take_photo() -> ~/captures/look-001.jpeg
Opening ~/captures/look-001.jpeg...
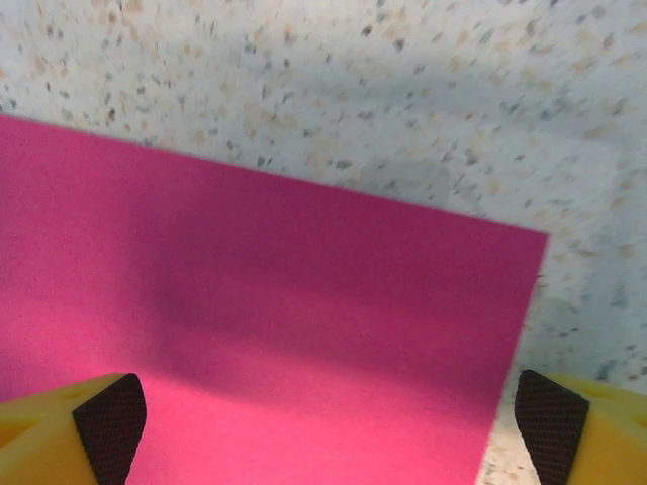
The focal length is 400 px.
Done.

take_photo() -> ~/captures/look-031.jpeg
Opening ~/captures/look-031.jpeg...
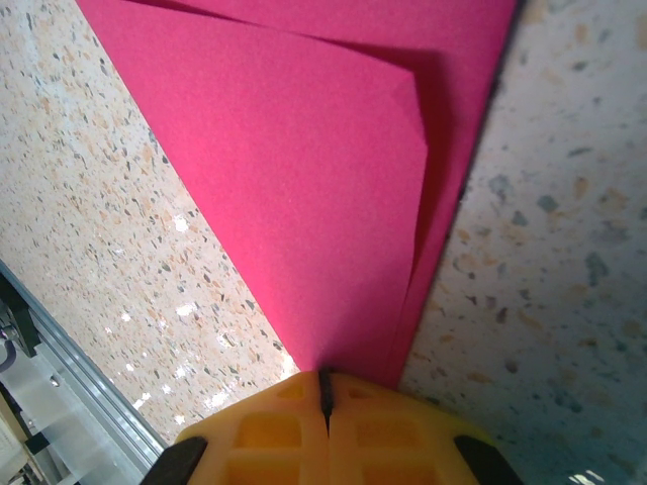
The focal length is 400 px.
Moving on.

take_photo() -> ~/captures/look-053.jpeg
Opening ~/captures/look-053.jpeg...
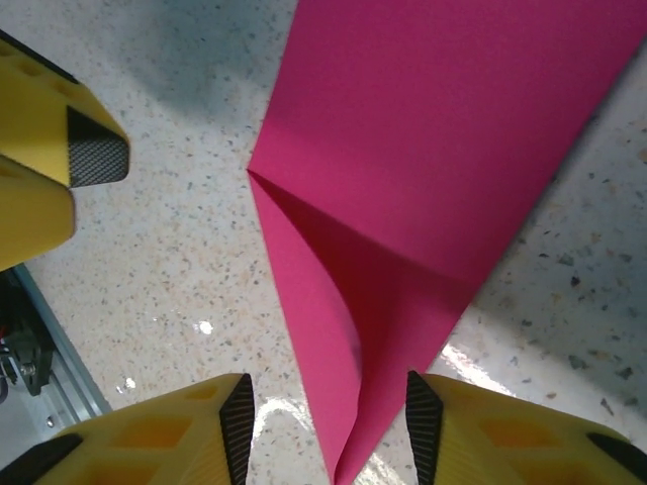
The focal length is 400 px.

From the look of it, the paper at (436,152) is 0.12m from the camera.
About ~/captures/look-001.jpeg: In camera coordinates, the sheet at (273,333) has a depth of 0.11m.
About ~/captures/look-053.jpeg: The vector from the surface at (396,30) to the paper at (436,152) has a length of 0.04m.
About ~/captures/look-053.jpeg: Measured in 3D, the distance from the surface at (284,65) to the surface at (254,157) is 0.04m.
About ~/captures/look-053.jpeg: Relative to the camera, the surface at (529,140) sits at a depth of 0.10m.
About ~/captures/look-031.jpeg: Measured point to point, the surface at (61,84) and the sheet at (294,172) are 0.09m apart.
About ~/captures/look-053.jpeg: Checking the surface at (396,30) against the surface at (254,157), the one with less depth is the surface at (396,30).
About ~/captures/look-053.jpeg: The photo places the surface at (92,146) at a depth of 0.13m.
